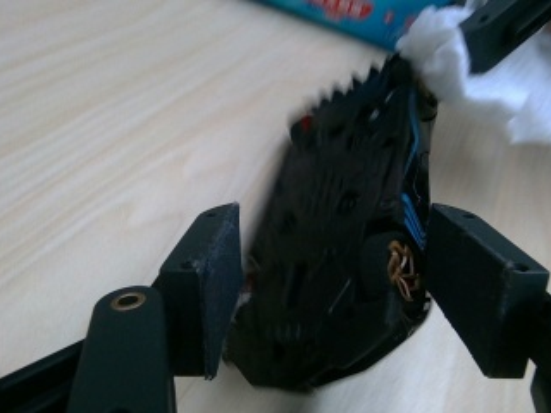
1. Distance of the point at column 297, row 21 relative to the dark toy car at column 341, row 250? Roughly is fine.
0.26 meters
2. Does the point at column 297, row 21 appear deeper in the image than the dark toy car at column 341, row 250? Answer yes or no.
Yes
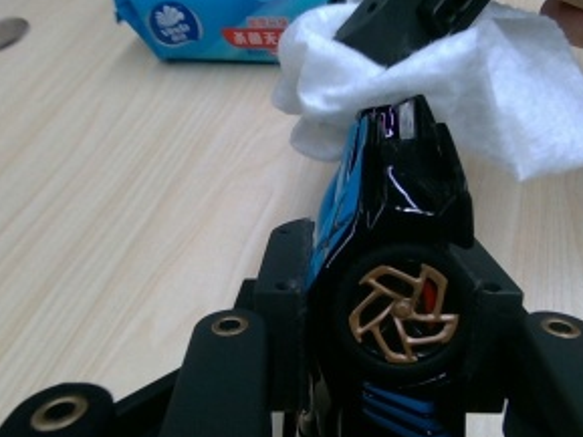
3. Distance of the point at column 73, row 89 relative to the toy car at column 386, row 256? Roughly is fine.
0.31 meters
4. Does the point at column 73, row 89 appear deeper in the image than the toy car at column 386, row 256? Answer yes or no.
Yes
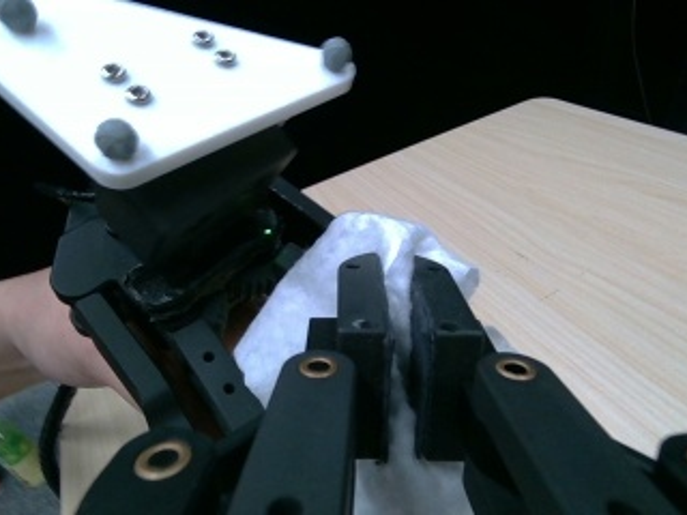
5. Distance of the point at column 539, row 217 relative to the white wipe at column 312, row 288? Roughly is fine.
0.35 meters
6. Does the white wipe at column 312, row 288 appear deeper in the image than the point at column 290, row 207? Answer yes or no.
No
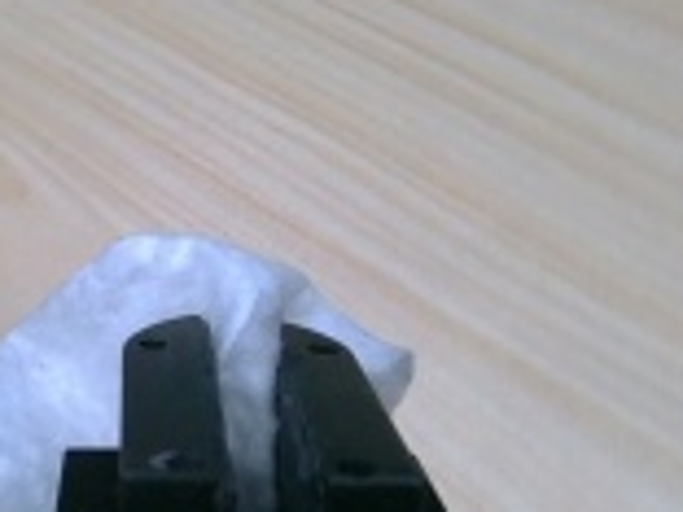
7. Distance of the point at column 588, row 466 relative to the white wipe at column 85, row 374? Roughly is fine.
0.11 meters
8. Does the point at column 632, row 85 appear deeper in the image than the point at column 194, row 365? Answer yes or no.
Yes
